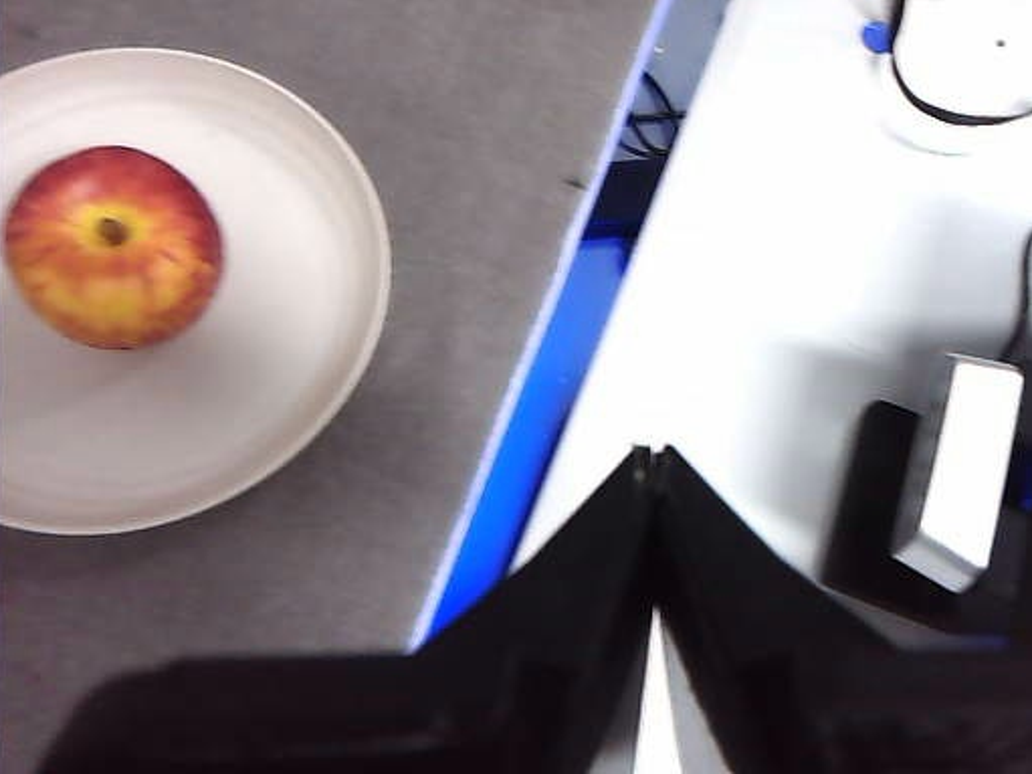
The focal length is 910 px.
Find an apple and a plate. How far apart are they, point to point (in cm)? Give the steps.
Apple: at (110, 233), depth: about 33.6 cm
Plate: at (116, 439), depth: about 35.4 cm
Difference in the image plane: about 7.8 cm
Depth difference = 35.4 - 33.6 = 1.8 cm
Straight-line distance = sqrt(difference in the image plane^2 + depth difference^2) = sqrt(7.8^2 + 1.8^2) = 8.0 cm
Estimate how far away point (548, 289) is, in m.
0.409
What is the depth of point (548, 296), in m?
0.409
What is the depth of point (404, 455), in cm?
37.7
